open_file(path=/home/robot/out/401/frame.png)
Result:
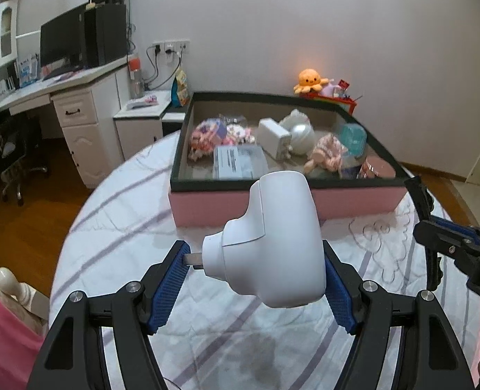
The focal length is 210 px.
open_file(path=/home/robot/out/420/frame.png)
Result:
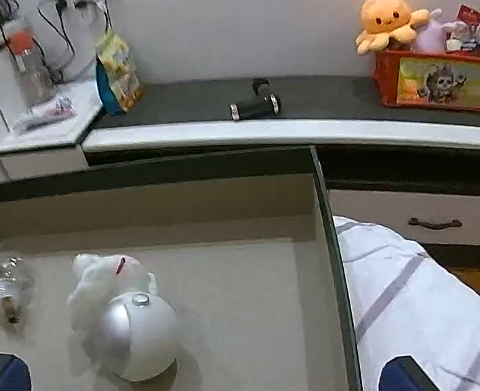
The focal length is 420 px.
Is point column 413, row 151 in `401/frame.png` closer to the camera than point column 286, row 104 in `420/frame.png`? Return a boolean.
False
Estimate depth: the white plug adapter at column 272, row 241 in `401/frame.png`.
Approx. 7.8 centimeters.
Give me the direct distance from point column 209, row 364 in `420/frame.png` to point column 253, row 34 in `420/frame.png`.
Approx. 114.2 centimeters.
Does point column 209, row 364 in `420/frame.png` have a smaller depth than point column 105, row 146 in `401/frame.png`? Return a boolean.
True
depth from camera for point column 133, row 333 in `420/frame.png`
Approx. 18.3 centimeters.
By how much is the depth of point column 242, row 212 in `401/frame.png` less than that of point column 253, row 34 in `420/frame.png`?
99.6 centimeters.
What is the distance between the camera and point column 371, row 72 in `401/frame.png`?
Approx. 110.3 centimeters.
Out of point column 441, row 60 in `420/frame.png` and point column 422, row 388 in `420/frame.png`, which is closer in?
Point column 422, row 388 in `420/frame.png`.
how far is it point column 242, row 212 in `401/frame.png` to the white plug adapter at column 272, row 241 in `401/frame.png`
Approx. 12.3 centimeters.
